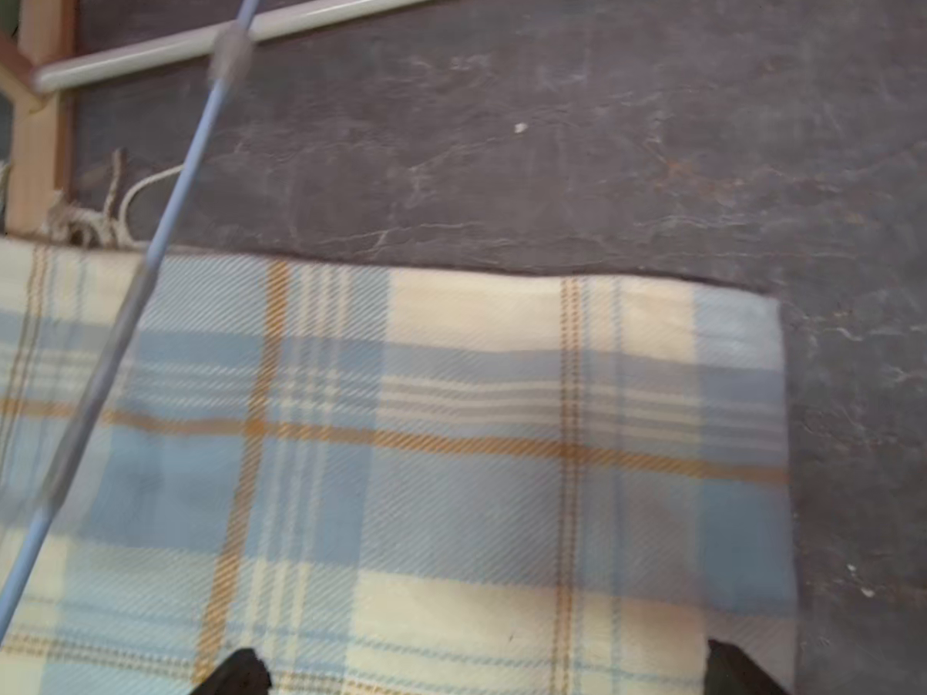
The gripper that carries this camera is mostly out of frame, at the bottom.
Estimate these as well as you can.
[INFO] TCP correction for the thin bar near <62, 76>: 10.4 in to the left; 4.1 in up
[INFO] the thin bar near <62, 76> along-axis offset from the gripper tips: 12.2 in
